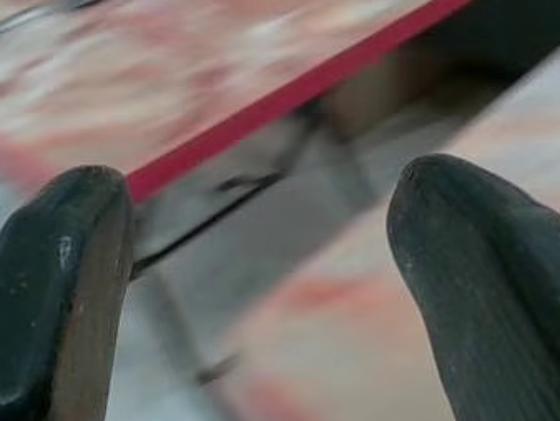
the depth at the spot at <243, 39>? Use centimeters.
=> 41.5
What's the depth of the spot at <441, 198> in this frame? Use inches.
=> 3.6
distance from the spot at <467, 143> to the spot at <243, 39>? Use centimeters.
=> 18.2
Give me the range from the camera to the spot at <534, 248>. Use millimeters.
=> 72
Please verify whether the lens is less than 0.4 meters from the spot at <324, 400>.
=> yes
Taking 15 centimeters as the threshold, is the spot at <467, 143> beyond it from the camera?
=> yes
